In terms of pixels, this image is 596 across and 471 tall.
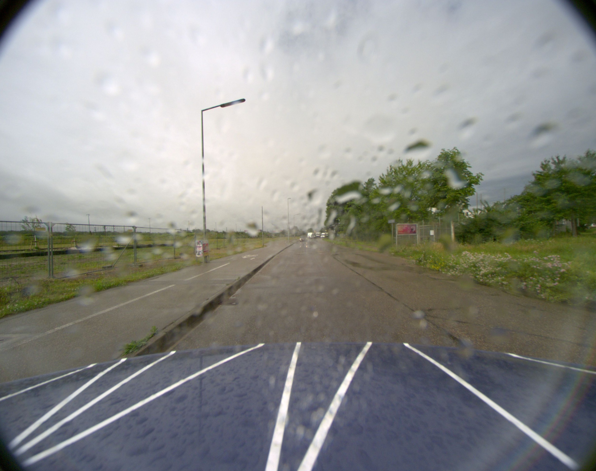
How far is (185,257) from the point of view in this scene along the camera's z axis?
1652cm

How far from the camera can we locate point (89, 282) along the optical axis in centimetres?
749

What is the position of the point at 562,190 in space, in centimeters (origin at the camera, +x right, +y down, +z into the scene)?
(2738, -491, 2176)

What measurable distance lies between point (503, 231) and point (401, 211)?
9221mm

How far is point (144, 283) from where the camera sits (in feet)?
23.4

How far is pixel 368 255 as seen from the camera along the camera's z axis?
14.7 meters

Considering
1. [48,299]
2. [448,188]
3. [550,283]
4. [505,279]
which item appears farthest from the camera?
[448,188]

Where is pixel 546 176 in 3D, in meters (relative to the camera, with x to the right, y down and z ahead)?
(27.09, -6.72, 22.95)

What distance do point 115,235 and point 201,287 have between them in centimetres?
589

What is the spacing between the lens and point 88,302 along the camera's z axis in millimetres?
5268

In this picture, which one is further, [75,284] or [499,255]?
[499,255]

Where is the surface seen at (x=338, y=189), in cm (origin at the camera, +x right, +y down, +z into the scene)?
(1016, -1252, 5421)

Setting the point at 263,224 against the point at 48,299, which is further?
the point at 263,224

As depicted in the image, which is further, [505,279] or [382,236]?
[382,236]

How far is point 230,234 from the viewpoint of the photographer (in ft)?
102

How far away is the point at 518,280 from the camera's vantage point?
548 centimetres

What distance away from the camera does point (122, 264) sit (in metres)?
13.2

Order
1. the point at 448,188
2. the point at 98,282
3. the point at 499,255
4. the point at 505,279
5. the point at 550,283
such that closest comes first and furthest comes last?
the point at 550,283 < the point at 505,279 < the point at 98,282 < the point at 499,255 < the point at 448,188

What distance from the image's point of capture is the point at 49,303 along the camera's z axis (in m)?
4.94

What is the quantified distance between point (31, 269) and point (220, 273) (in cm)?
1295

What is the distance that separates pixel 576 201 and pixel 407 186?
50.6 ft

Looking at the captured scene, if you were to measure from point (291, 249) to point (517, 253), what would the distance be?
1688cm

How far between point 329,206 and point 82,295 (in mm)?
52075
